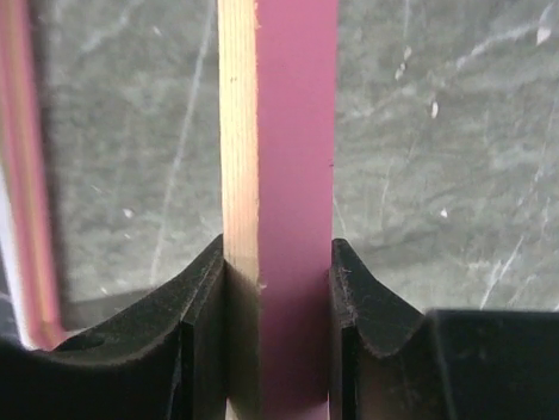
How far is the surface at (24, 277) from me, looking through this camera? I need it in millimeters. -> Roughly 420 mm from the viewpoint.
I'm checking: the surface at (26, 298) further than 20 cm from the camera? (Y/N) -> Y.
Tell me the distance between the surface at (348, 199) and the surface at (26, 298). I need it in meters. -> Straight line: 0.272 m.
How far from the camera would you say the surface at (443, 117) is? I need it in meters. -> I'd say 0.317 m.
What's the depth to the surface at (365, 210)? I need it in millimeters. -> Depth: 345 mm.
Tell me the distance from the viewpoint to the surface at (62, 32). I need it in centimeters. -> Looks like 35.7 cm.
